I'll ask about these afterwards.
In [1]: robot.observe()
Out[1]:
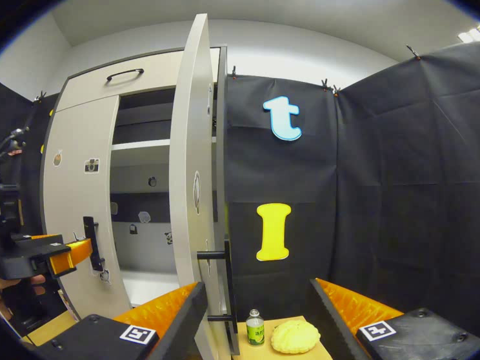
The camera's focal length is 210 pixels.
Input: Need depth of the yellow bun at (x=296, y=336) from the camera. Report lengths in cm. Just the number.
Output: 44.0
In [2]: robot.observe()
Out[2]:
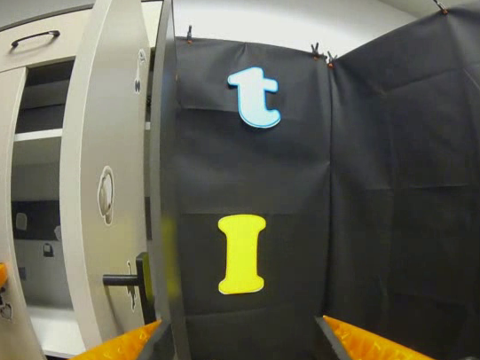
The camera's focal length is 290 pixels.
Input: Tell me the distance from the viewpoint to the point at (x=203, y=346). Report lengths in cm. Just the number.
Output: 80.1
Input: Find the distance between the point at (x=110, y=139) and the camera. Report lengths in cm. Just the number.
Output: 22.1
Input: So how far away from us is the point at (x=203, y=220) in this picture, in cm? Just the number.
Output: 84.9
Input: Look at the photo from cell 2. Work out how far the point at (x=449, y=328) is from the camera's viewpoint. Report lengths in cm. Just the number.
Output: 49.3
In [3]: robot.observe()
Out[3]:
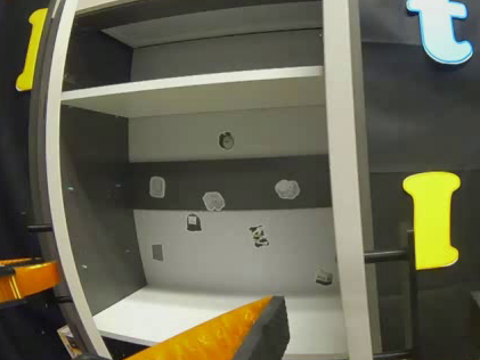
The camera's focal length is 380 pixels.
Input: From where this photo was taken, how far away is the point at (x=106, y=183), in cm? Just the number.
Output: 68.6
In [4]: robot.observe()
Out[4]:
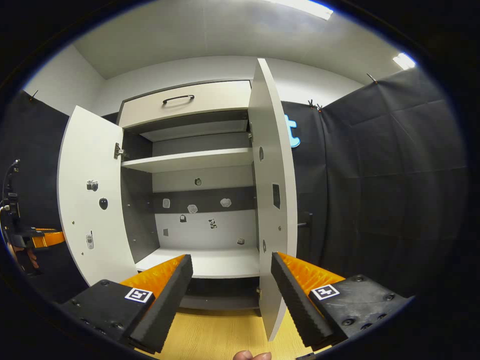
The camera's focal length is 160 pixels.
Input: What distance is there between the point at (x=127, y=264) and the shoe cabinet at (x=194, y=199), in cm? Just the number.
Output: 42.2
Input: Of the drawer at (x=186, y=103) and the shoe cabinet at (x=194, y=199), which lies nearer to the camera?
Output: drawer
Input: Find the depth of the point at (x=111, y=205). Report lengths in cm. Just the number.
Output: 36.6
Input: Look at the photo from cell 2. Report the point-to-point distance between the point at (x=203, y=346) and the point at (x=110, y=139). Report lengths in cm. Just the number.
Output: 88.4
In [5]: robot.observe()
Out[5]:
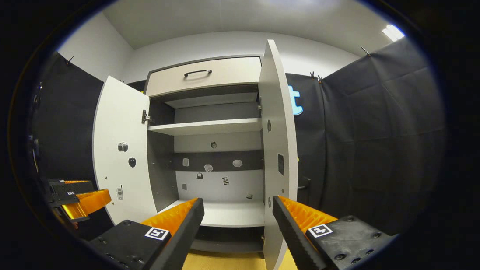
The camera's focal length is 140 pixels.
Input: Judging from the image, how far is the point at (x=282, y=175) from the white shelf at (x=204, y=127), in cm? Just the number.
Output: 35.0
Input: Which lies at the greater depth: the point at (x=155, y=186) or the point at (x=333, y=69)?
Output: point at (x=333, y=69)
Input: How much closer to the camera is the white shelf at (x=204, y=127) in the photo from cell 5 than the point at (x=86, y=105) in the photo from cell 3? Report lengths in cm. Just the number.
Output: 7.7
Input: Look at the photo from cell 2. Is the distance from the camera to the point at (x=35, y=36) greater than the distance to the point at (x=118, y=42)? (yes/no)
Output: yes
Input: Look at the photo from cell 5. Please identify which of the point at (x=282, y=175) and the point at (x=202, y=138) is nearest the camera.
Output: point at (x=282, y=175)
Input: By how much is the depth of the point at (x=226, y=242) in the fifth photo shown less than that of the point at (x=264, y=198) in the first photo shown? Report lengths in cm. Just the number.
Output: 37.3
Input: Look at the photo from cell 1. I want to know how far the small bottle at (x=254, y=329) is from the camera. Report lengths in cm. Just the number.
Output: 51.6
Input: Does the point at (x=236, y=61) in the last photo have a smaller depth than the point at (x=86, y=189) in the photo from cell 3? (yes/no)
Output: yes
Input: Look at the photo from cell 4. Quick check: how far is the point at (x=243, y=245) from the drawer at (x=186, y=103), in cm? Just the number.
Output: 69.0
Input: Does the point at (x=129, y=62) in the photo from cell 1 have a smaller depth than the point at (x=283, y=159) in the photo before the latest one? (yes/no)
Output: no
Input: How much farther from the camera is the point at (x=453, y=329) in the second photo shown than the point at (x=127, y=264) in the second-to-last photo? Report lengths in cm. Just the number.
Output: 11.5
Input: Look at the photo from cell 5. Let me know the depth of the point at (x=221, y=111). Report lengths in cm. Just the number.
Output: 70.3
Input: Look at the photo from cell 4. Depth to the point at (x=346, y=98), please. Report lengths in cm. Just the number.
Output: 74.5
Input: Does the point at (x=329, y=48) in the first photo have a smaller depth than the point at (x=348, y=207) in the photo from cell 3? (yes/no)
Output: no
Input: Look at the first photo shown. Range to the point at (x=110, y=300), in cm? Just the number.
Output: 32.9
